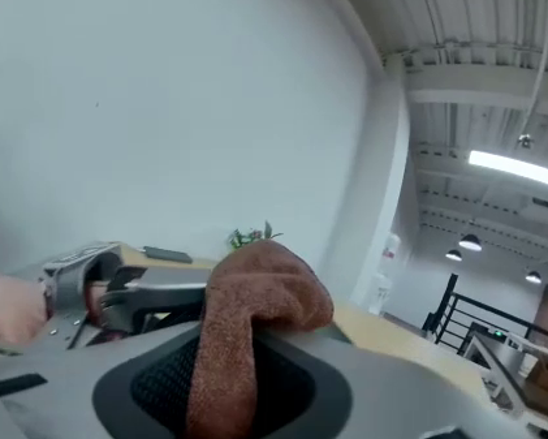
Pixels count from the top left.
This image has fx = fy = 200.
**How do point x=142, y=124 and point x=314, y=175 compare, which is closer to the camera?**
Point x=142, y=124

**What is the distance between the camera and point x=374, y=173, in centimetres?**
150.4 centimetres

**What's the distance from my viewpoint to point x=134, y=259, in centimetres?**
45.3 centimetres

